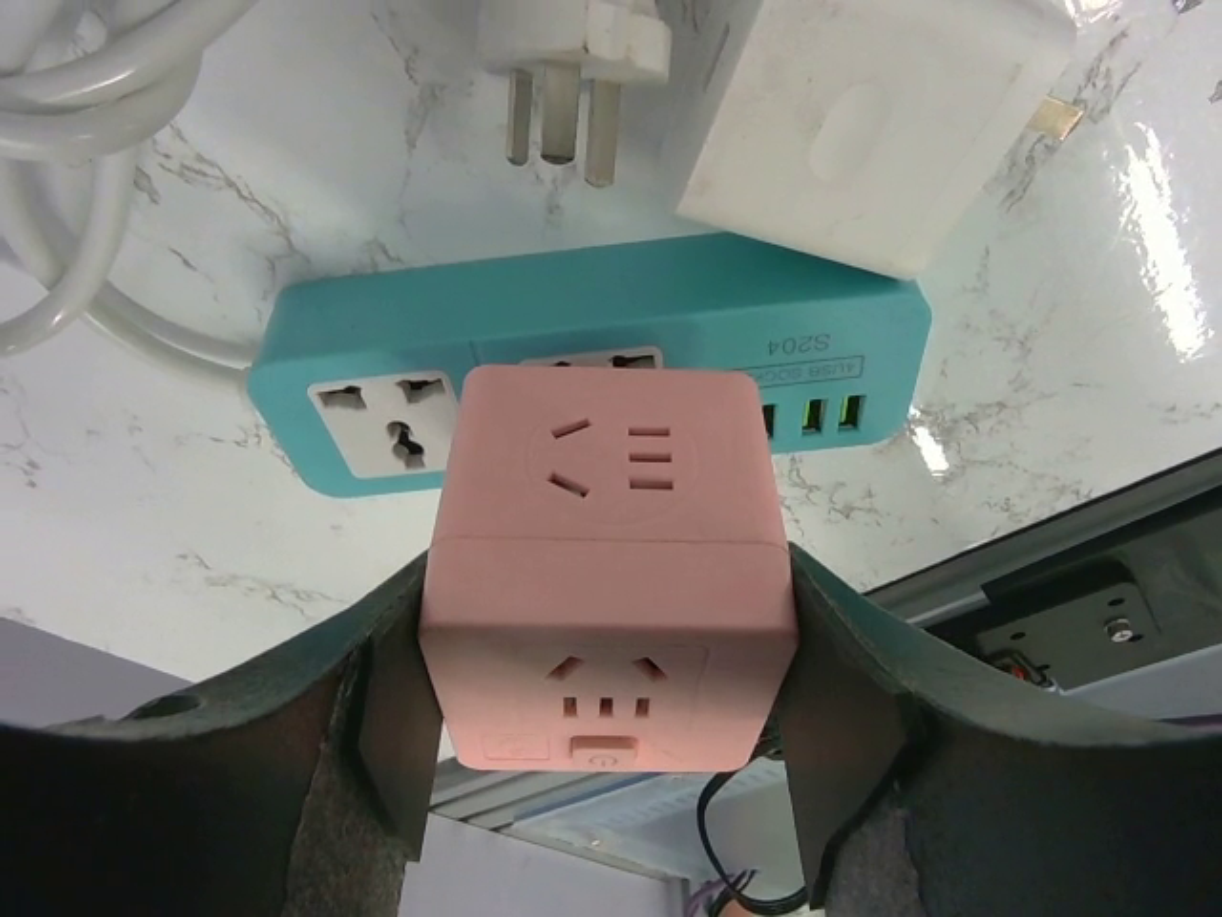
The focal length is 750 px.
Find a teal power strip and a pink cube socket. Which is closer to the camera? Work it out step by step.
Teal power strip: pixel (382, 363), depth ≈ 17.0 cm
Pink cube socket: pixel (608, 554), depth ≈ 11.8 cm
Depths: 11.8 < 17.0
Answer: pink cube socket
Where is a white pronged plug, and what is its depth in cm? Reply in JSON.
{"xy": [554, 77], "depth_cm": 12.6}
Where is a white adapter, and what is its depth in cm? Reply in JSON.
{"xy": [879, 115], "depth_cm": 13.1}
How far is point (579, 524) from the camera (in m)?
0.121
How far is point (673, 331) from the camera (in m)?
0.166
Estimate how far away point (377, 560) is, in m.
0.276
